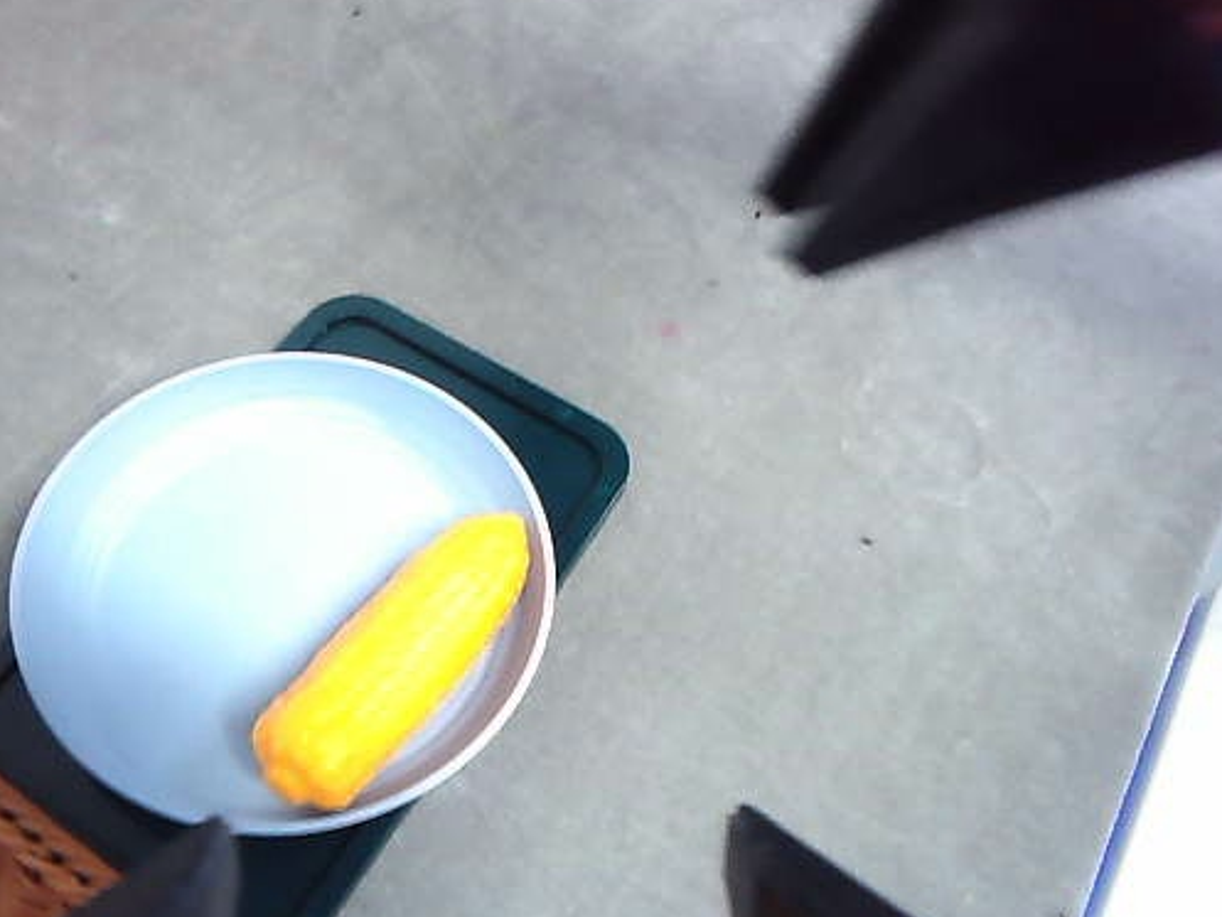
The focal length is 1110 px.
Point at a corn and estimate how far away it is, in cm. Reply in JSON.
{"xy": [379, 677], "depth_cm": 39.6}
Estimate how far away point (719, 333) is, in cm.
52.9
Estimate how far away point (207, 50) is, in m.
0.596
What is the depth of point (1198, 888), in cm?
41.7
